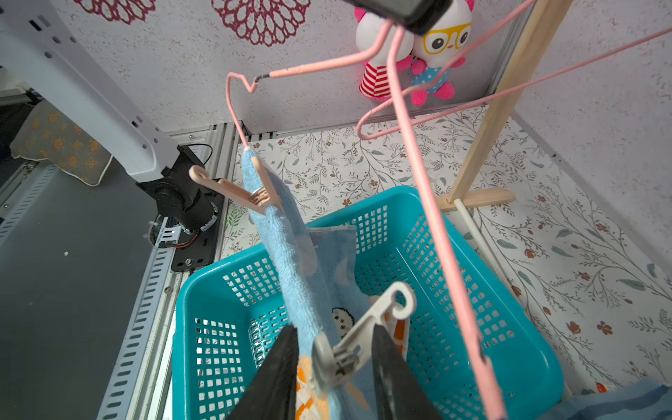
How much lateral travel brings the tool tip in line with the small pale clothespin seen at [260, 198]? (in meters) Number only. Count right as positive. -0.057
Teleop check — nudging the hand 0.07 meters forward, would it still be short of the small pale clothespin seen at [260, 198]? yes
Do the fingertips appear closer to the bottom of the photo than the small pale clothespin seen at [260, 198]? yes
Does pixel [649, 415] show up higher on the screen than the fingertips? no
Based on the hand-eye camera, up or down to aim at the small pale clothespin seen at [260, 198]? up
